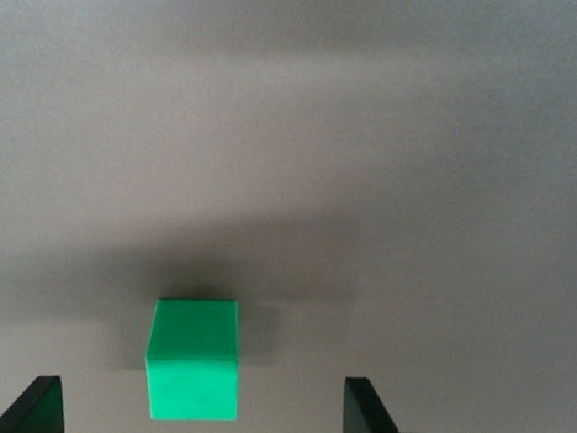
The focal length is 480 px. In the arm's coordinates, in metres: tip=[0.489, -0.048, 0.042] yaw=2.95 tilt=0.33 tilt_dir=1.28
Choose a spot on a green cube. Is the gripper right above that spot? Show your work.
Green cube: at (192, 359)
Going straight down, the gripper lands at: (207, 383)
Offset right in the image ≈ -0.005 m
Offset up in the image ≈ 0.010 m
Image right, in the arm's axes = (cos(yaw), sin(yaw)) = (cos(2.95), sin(2.95)) = (-0.982, 0.190)
Image up, in the arm's axes = (-sin(yaw), cos(yaw)) = (-0.190, -0.982)
Move = offset right * image right + offset up * image up = -0.005 * (-0.982, 0.190) + 0.010 * (-0.190, -0.982) = (0.003, -0.011) m
Goal = tip + move = (0.489, -0.048) + (0.003, -0.011) = (0.492, -0.059) m
Length of the move = sqrt(0.003^2 + (-0.011)^2) = 0.011 m
Lined up (within 0.02 m)? 0.011 < 0.02, so yes
